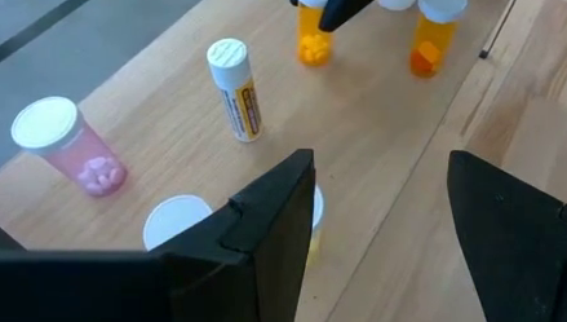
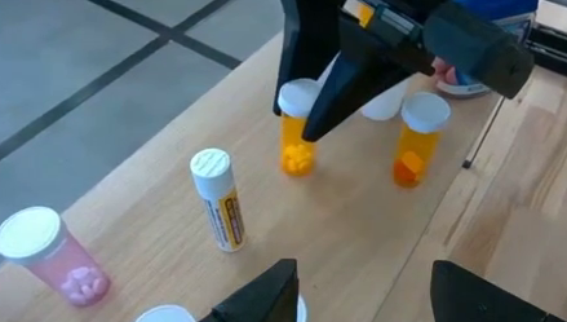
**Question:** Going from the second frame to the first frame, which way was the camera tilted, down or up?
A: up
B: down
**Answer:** B

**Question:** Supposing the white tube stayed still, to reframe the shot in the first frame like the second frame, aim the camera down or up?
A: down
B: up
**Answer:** B

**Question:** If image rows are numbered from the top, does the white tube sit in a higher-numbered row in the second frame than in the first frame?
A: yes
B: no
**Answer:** A

